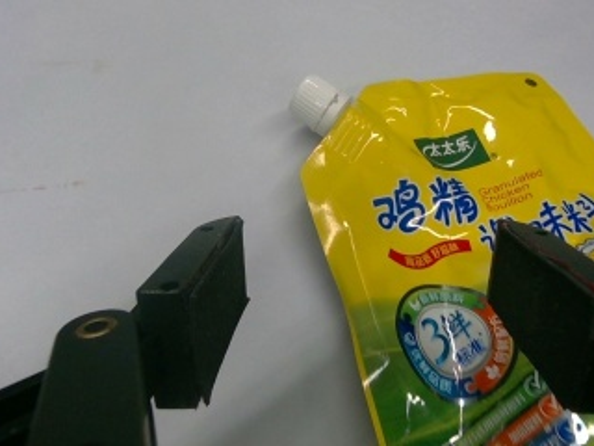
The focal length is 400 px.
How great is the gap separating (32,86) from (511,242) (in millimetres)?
217

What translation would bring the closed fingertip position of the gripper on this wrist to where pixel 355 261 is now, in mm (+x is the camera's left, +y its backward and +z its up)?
(-2, -31, -6)

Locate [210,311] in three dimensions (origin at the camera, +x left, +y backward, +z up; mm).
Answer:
(16, -79, -17)

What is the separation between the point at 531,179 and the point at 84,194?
19.1 cm

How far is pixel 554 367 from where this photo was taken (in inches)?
2.90

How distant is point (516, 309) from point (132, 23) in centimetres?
23.3

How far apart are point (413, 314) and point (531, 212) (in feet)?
0.248

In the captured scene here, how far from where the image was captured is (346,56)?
0.218m

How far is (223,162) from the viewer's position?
181 mm

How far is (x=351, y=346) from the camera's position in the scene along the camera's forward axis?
0.143m

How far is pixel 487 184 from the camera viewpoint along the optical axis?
6.87 inches

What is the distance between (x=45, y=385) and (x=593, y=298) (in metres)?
0.084

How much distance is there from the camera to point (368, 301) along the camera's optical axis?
0.444ft

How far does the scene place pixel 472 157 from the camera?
180mm

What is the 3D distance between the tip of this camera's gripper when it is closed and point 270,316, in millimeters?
52

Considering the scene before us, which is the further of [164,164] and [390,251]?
[164,164]

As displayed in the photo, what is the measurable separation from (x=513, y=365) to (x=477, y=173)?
89 mm

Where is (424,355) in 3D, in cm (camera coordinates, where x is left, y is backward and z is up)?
(-4.1, -12.8, -4.3)

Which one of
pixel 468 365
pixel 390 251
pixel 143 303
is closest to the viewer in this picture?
pixel 143 303

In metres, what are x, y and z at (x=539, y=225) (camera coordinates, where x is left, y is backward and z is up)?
(-0.102, -0.162, -0.001)

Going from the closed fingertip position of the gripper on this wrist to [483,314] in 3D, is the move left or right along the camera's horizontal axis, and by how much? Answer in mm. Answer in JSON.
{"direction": "right", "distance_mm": 46}

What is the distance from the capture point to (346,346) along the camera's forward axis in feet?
0.470

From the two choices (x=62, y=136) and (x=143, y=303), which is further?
(x=62, y=136)

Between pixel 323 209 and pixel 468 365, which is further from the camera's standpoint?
pixel 323 209

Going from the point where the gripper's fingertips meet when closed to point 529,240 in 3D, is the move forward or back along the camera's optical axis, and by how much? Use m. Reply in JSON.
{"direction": "back", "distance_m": 0.028}

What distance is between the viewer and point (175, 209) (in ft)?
0.553

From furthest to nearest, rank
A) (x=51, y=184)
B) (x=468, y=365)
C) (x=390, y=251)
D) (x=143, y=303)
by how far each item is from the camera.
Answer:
(x=51, y=184) → (x=390, y=251) → (x=468, y=365) → (x=143, y=303)
